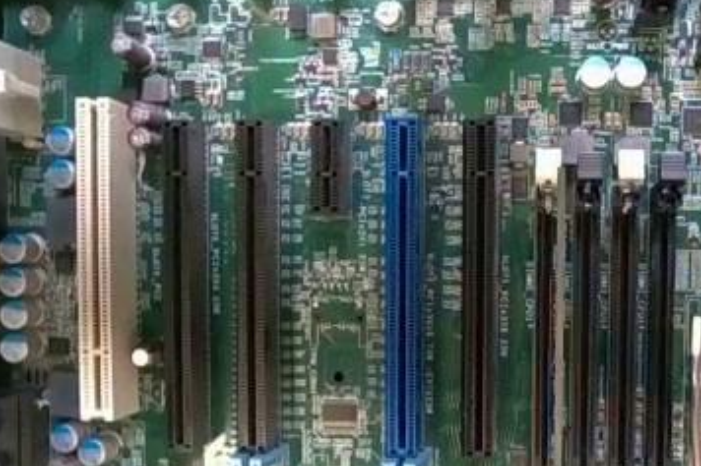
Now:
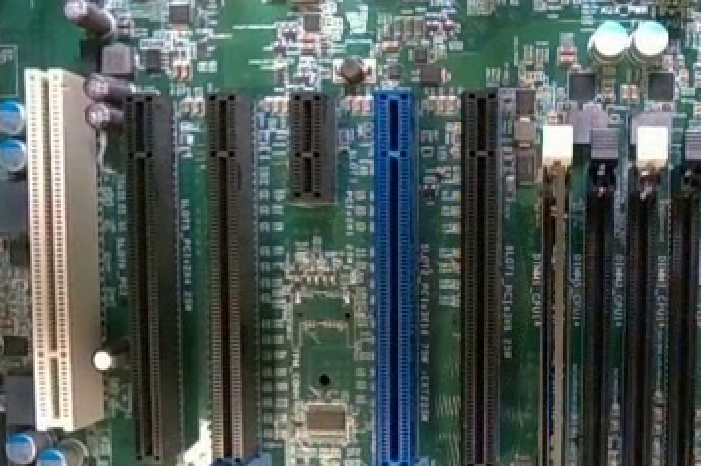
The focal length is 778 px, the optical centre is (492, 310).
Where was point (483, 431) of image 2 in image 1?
[482, 422]
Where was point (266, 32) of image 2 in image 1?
[289, 65]
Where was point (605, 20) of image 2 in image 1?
[591, 55]
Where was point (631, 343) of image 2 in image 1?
[614, 343]
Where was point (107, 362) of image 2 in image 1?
[144, 359]
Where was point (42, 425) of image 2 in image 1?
[85, 416]
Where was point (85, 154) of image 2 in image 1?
[126, 173]
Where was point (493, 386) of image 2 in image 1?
[490, 382]
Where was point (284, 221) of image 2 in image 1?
[303, 233]
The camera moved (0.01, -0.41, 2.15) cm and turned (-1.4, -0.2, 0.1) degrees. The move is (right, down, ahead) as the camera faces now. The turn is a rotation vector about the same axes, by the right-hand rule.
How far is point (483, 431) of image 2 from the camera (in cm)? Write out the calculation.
Match in image 1: (482, 422)
Lens distortion: small
Corrected for the turn = (482, 422) rotated by (1.4, 0.2, -0.1) degrees = (485, 403)
Shift in y = 403 - 431 = -28 px
Pixels from centre = 403 - 310 = 93 px
Depth = (focal length · move down - pixels from centre · move ahead) / shift = (778 · (-0.41) - 93 · 2.15) / (-28) = (-318.98 - 199.95) / (-28) = -518.93 / (-28) = 18.5 cm
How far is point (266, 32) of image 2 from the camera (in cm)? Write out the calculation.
Match in image 1: (289, 65)
Lens distortion: small
Corrected for the turn = (289, 65) rotated by (1.4, 0.2, -0.1) degrees = (290, 45)
Shift in x = 290 - 266 = 24 px
Pixels from centre = 290 - 492 = -202 px
Depth = (focal length · move right - pixels from centre · move ahead) / shift = (778 · 0.01 - (-202) · 2.15) / 24 = (7.78 - (-434.3)) / 24 = 442.08 / 24 = 18.4 cm
